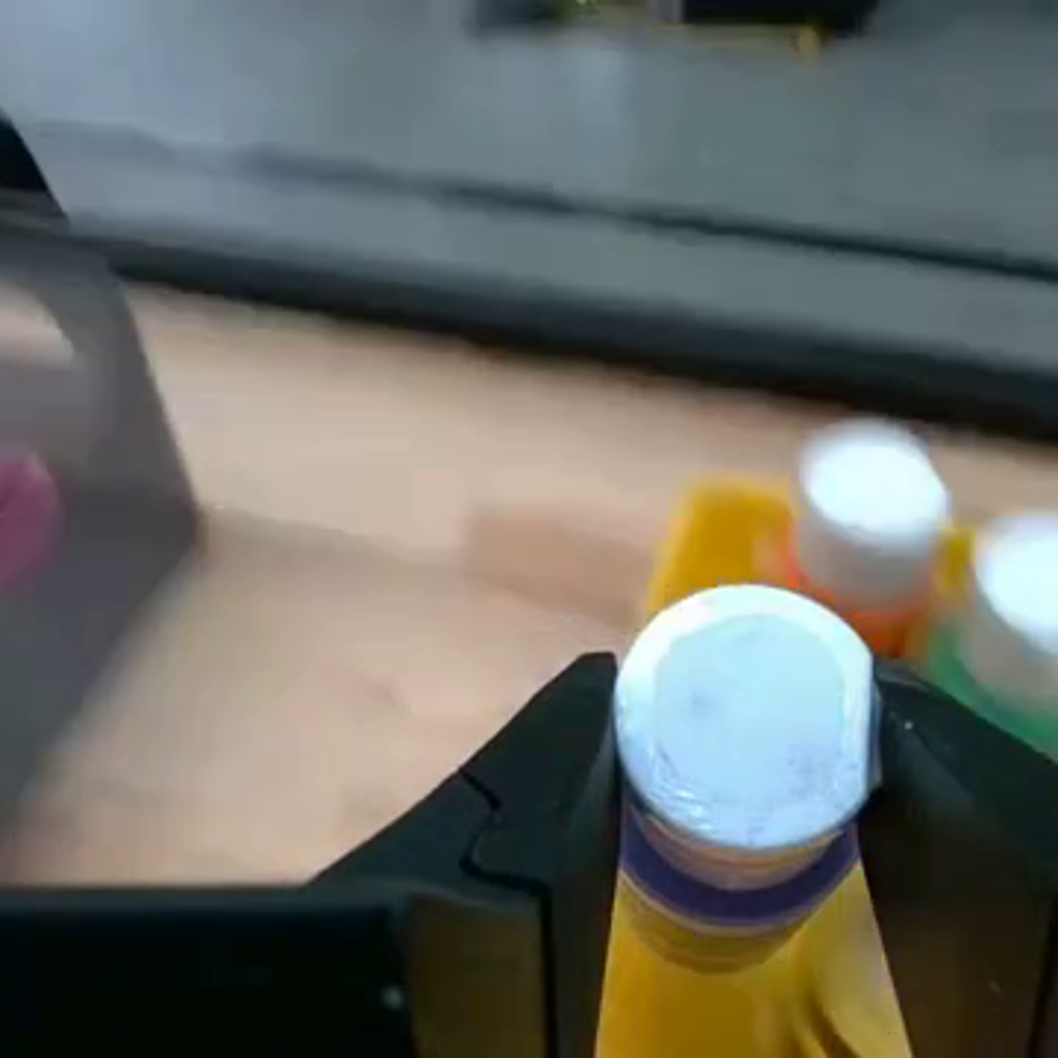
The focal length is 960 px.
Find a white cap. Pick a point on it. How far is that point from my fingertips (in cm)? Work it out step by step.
Where the fingertips would meet: pixel (740, 698), depth ≈ 10.9 cm
White cap: pixel (871, 495), depth ≈ 17.3 cm
Forward = object depth - fingertip depth = 17.3 - 10.9 = 6.4 cm
Right of the fingertips ≈ 3.0 cm
Down from the fingertips ≈ -2.6 cm
Straight-line distance = √(forward² + right² + down²) = √(6.4² + 3.0² + (-2.6)²) = 7.5 cm
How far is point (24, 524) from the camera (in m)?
0.289
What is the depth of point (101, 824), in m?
0.239
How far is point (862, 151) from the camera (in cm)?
217.2
